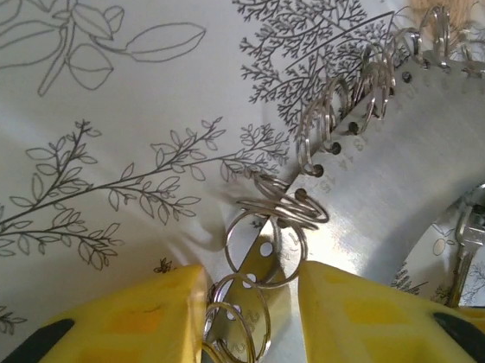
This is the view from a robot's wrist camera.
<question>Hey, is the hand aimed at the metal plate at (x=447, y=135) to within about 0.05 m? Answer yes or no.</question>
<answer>No.</answer>
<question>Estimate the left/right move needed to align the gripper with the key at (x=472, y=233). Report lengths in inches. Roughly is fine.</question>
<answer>Right by 4 in.</answer>
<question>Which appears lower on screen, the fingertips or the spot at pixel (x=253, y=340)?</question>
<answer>The spot at pixel (x=253, y=340).</answer>
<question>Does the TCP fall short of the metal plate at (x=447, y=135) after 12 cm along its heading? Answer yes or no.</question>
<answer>No.</answer>
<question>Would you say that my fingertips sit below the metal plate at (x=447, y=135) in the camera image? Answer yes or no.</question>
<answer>Yes.</answer>
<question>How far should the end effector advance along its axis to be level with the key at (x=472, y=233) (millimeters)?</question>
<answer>58 mm.</answer>
